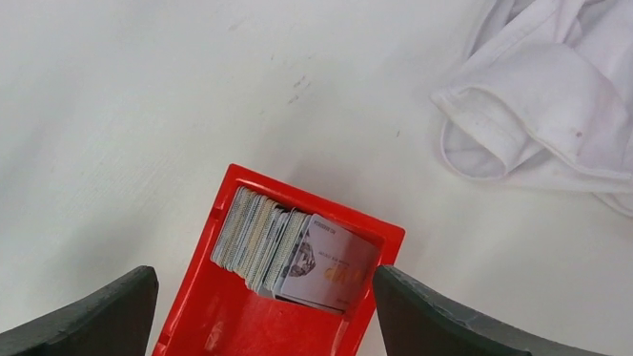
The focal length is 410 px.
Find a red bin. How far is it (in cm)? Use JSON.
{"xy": [271, 354], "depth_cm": 33.2}
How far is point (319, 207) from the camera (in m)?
0.26
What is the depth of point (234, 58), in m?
0.36
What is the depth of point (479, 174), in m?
0.30
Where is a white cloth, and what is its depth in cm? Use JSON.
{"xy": [561, 101], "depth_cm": 23.6}
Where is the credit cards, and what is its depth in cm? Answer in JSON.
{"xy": [291, 249], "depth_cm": 25.8}
